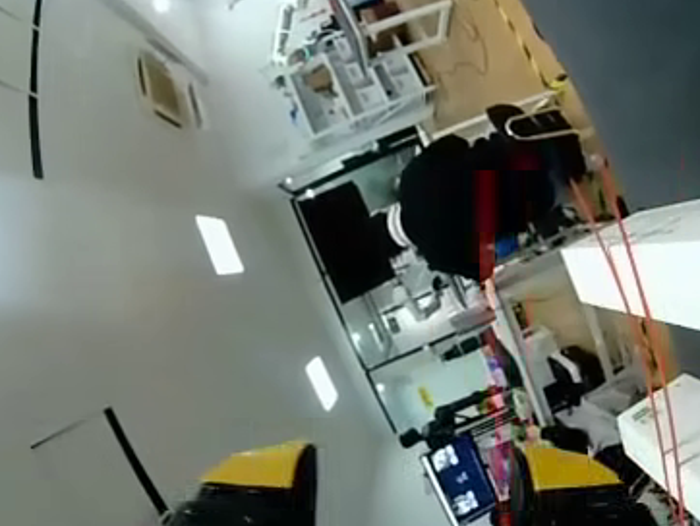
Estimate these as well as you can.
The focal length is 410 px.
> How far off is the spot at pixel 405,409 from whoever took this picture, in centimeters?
614.8 cm.
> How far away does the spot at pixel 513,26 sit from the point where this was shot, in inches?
71.7 in.
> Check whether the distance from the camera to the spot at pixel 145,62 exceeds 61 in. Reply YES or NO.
YES.
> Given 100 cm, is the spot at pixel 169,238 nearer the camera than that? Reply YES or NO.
NO.
